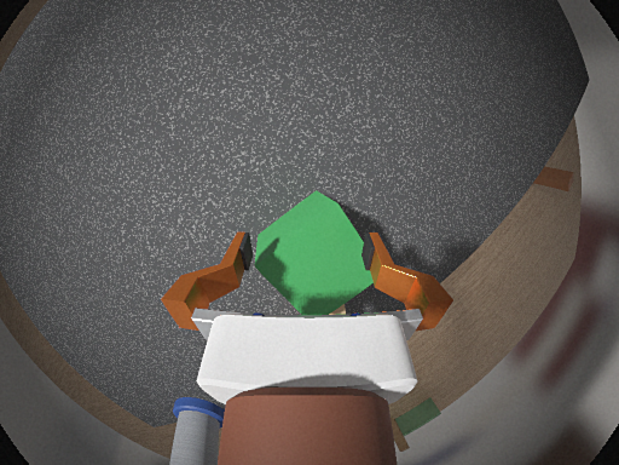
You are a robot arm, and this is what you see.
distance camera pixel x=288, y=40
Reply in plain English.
The depth of pixel x=288, y=40 is 5.8 inches.
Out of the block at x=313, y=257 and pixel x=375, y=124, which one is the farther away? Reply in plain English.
Out of the block at x=313, y=257 and pixel x=375, y=124, the one further from the camera is pixel x=375, y=124.
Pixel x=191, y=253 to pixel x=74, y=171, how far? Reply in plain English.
Going straight from pixel x=191, y=253 to pixel x=74, y=171 covers 6.6 inches.
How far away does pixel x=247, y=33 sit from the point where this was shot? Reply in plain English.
In camera coordinates, pixel x=247, y=33 has a depth of 5.5 inches.
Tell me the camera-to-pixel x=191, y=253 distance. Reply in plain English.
Pixel x=191, y=253 sits 7.5 inches from the camera.
